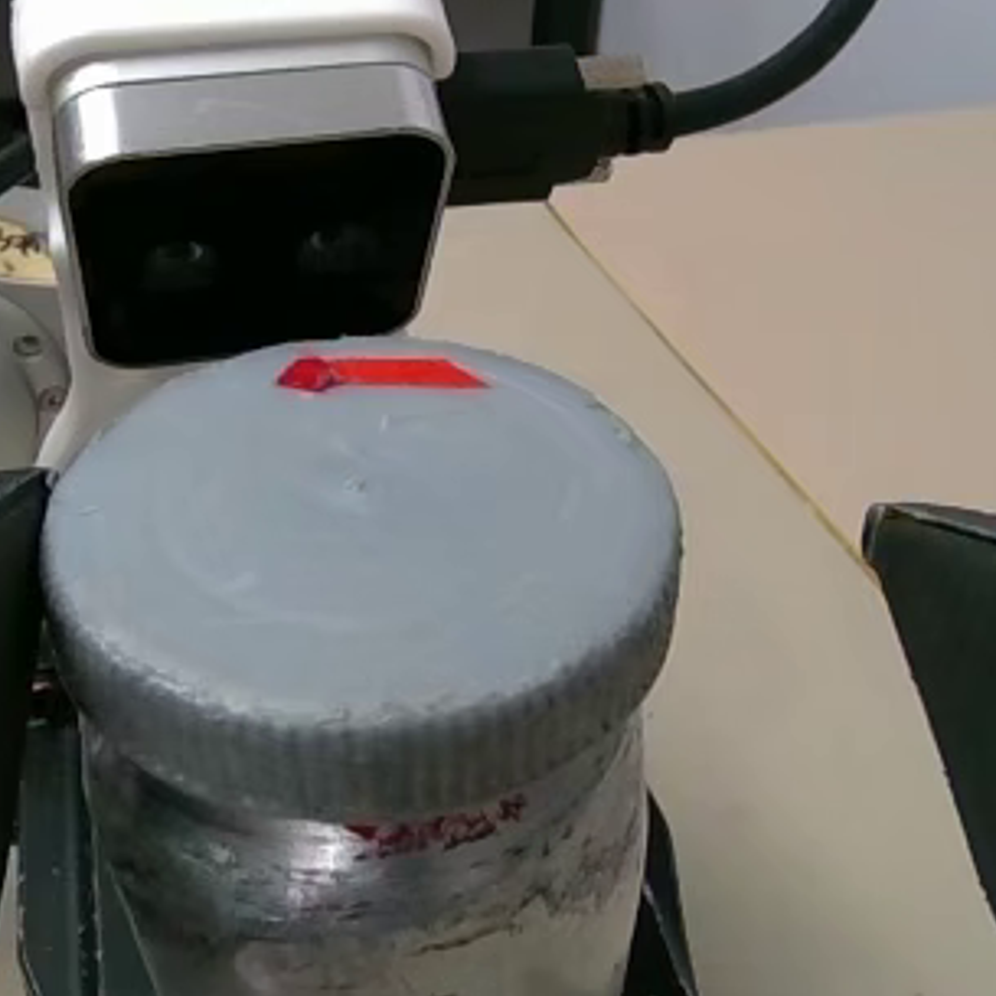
[request] If the photo were a map with north at the top, would the red label at (308,373) be south of the lid at (360,579)?
[reply] No.
[request] Suppose the lens faces north horizontally: is the red label at (308,373) more to the west or east of the image centre?
[reply] West.
